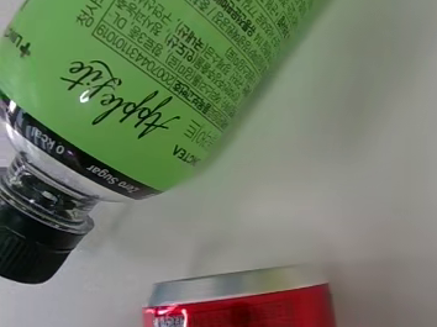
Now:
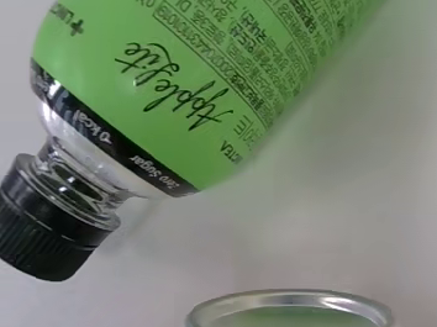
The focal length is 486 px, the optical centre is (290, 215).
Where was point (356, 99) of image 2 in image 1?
[314, 91]
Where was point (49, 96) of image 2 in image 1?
[10, 115]
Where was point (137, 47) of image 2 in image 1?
[80, 65]
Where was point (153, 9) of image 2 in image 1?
[92, 28]
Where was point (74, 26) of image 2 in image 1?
[23, 49]
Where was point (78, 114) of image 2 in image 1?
[35, 130]
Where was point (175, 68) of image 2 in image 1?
[118, 82]
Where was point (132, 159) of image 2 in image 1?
[89, 169]
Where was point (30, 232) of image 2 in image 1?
[5, 241]
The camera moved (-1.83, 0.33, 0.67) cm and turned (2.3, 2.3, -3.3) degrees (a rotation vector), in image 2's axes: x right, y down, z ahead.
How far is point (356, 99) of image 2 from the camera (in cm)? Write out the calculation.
Same point in image 1: (314, 91)
Lens distortion: small
Corrected for the turn = (314, 91) rotated by (-2.3, -2.3, 3.3) degrees = (301, 113)
Disparity in x = 301 − 356 = -55 px
Pixels from centre = 301 − 290 = 11 px
Depth = (focal length × move right − pixels from centre × move ahead) ÷ disparity = (486 × (-1.83) − 11 × 0.67) ÷ (-55) = (-889.38 − 7.37) ÷ (-55) = -896.75 ÷ (-55) = 16.3 cm
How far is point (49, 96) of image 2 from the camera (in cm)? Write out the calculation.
Same point in image 1: (10, 115)
Lens distortion: small
Corrected for the turn = (10, 115) rotated by (-2.3, -2.3, 3.3) degrees = (-8, 116)
Disparity in x = -8 − 49 = -57 px
Pixels from centre = -8 − 290 = -298 px
Depth = (focal length × move right − pixels from centre × move ahead) ÷ disparity = (486 × (-1.83) − (-298) × 0.67) ÷ (-57) = (-889.38 − (-199.66)) ÷ (-57) = -689.72 ÷ (-57) = 12.1 cm
